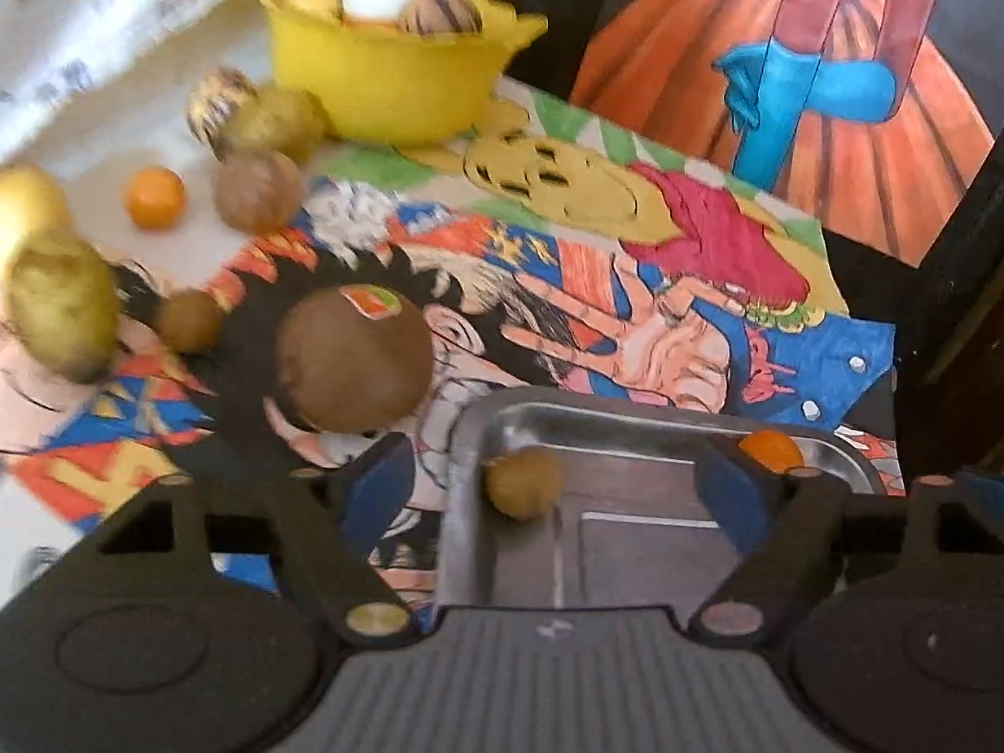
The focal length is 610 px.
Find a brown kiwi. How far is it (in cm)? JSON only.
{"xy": [352, 348], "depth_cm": 19.7}
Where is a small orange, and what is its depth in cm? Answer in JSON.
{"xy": [153, 193], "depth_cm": 25.4}
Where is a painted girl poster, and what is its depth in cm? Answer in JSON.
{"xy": [845, 53], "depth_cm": 65.6}
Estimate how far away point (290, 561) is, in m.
0.070
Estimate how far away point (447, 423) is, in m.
0.237
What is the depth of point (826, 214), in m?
0.784
